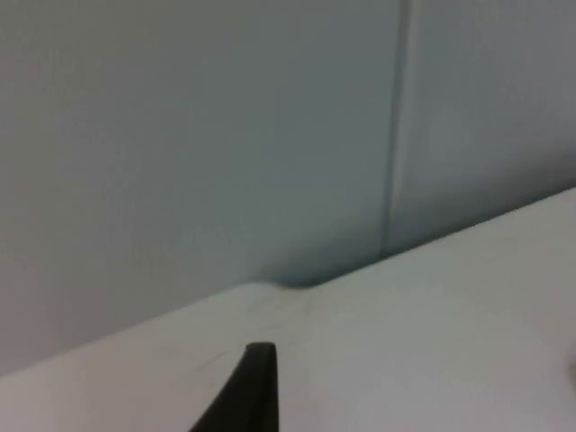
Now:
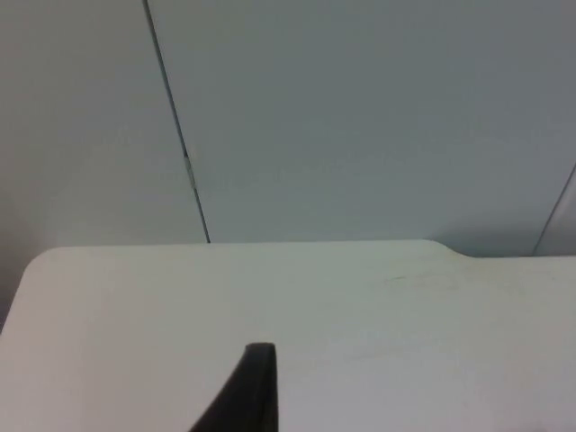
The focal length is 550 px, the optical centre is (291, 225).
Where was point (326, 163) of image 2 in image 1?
out of view
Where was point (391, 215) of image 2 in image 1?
[153, 281]
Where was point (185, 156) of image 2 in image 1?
out of view
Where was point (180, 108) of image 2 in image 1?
out of view
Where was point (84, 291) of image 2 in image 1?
out of view
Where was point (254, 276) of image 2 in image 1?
out of view
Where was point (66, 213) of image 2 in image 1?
out of view
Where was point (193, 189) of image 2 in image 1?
out of view
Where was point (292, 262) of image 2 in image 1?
[43, 392]
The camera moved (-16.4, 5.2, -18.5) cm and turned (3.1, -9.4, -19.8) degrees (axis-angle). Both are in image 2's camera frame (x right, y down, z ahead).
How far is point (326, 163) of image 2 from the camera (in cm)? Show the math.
In image 1: out of view, so can't triangulate
Depth ~ 55.8 cm
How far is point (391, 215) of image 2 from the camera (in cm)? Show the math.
In image 1: (153, 281)
Lens distortion: small
With the camera's turn undone = (153, 281) rotated by (-3.1, 9.4, 19.8) degrees = (228, 275)
Shift in x = 228 - 391 = -163 px
Pixels from centre = 228 - 291 = -63 px
Depth = (focal length * move right - pixels from centre * move ahead) / shift = (550 * (-16.4) - (-63) * (-18.5)) / (-163) = (-9020 - 1165.5) / (-163) = -10185.5 / (-163) = 62.5 cm
